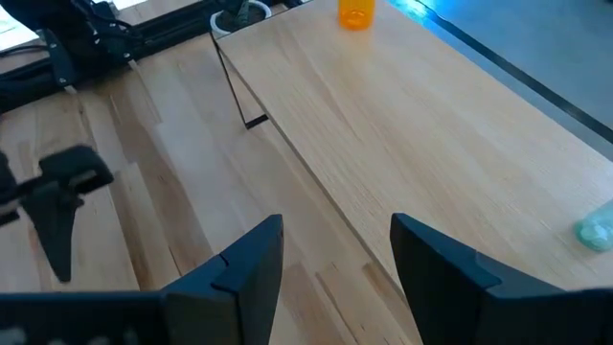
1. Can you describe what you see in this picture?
I see a light wooden surface with an orange object near its top edge and a pale green, see-through object at the right, with my dark gripper fingers in the foreground and some black equipment at the left.
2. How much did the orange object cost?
I can't tell its price from this picture.
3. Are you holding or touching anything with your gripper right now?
No, my gripper is open and there is nothing between its fingers.
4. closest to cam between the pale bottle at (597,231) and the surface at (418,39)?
pale bottle at (597,231)
